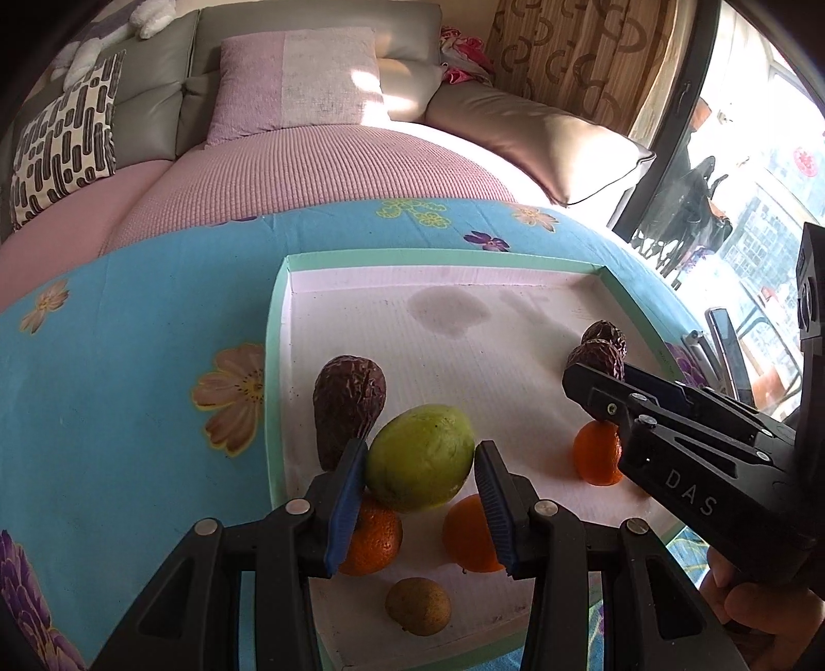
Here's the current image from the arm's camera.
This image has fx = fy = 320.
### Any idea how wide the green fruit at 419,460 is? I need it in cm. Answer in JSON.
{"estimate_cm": 3.7}

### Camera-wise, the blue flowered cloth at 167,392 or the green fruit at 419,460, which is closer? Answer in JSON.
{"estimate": "green fruit"}

